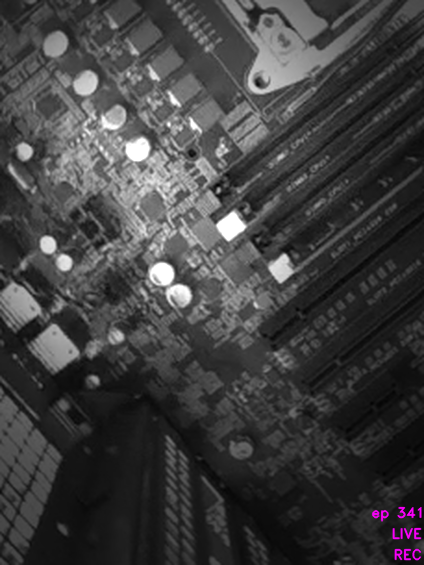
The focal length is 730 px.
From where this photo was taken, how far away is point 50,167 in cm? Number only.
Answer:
23.3
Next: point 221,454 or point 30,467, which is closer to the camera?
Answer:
point 30,467
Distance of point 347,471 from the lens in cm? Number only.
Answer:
25.6
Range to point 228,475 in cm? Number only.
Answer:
25.3
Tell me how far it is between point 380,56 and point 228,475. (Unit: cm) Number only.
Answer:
14.9
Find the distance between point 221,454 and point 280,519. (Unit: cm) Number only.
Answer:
3.2
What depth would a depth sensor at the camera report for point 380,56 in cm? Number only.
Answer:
23.2
